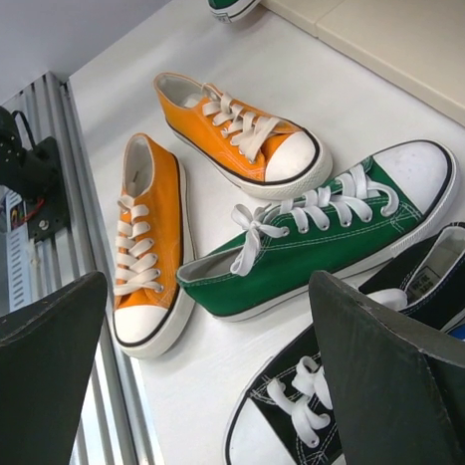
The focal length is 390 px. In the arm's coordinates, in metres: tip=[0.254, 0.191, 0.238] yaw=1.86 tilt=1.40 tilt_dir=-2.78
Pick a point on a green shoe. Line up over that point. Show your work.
Green shoe: pixel (353, 223)
Where the gripper would land: (300, 362)
Offset right in the picture ≈ 0.054 m
Offset up in the picture ≈ 0.109 m
Picture right, in the arm's axes = (cos(yaw), sin(yaw)) = (cos(1.86), sin(1.86)) = (-0.285, 0.958)
Picture up, in the arm's axes = (-sin(yaw), cos(yaw)) = (-0.958, -0.285)
Move = offset right × picture right + offset up × picture up = 0.054 × (-0.285, 0.958) + 0.109 × (-0.958, -0.285) = (-0.120, 0.021) m
Target = tip + move = (0.254, 0.191) + (-0.120, 0.021) = (0.134, 0.212) m
Distance to move = √((-0.120)² + 0.021²) = 0.122 m
Lined up before the move (within 0.02 m)? 0.122 ≥ 0.02, so no
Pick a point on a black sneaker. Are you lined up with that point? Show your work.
Black sneaker: pixel (281, 424)
Where the gripper would land: (300, 362)
Offset right in the picture ≈ -0.021 m
Offset up in the picture ≈ -0.041 m
Picture right, in the arm's axes = (cos(yaw), sin(yaw)) = (cos(1.86), sin(1.86)) = (-0.285, 0.958)
Picture up, in the arm's axes = (-sin(yaw), cos(yaw)) = (-0.958, -0.285)
Move = offset right × picture right + offset up × picture up = -0.021 × (-0.285, 0.958) + (-0.041) × (-0.958, -0.285) = (0.045, -0.008) m
Target = tip + move = (0.254, 0.191) + (0.045, -0.008) = (0.299, 0.183) m
Distance to move = √(0.045² + (-0.008)²) = 0.046 m
Lined up (within 0.02 m)? 0.046 ≥ 0.02, so no
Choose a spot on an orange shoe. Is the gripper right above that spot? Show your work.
Orange shoe: pixel (270, 156)
Where the gripper would land: (300, 362)
Offset right in the picture ≈ -0.011 m
Offset up in the picture ≈ 0.202 m
Picture right, in the arm's axes = (cos(yaw), sin(yaw)) = (cos(1.86), sin(1.86)) = (-0.285, 0.958)
Picture up, in the arm's axes = (-sin(yaw), cos(yaw)) = (-0.958, -0.285)
Move = offset right × picture right + offset up × picture up = -0.011 × (-0.285, 0.958) + 0.202 × (-0.958, -0.285) = (-0.190, -0.068) m
Target = tip + move = (0.254, 0.191) + (-0.190, -0.068) = (0.064, 0.123) m
Distance to move = √((-0.190)² + (-0.068)²) = 0.202 m
Lined up (within 0.02 m)? 0.202 ≥ 0.02, so no
